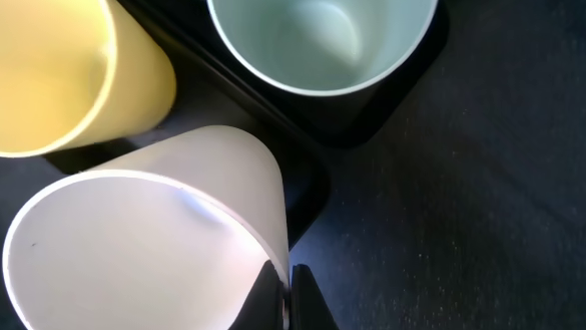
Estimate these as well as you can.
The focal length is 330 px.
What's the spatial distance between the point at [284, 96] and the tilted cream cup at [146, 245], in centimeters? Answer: 10.8 centimeters
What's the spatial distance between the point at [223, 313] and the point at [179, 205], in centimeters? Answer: 5.2 centimeters
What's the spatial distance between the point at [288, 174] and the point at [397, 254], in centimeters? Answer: 7.9 centimeters
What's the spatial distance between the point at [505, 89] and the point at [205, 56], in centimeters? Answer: 16.9 centimeters
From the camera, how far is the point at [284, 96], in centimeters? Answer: 18.8 centimeters
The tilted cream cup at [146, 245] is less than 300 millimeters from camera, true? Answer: yes
